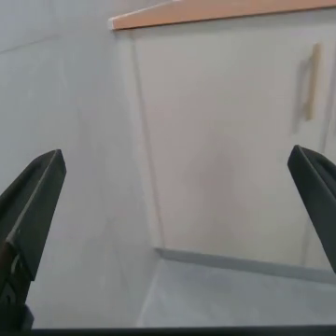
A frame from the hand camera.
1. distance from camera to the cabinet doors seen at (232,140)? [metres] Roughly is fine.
0.72 m
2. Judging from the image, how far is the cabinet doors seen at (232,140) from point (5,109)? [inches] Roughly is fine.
20 in
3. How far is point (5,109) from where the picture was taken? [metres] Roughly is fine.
0.38 m
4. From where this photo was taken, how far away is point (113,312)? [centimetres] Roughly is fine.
70 cm
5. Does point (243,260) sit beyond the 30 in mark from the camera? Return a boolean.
True
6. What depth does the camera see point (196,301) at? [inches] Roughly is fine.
36 in
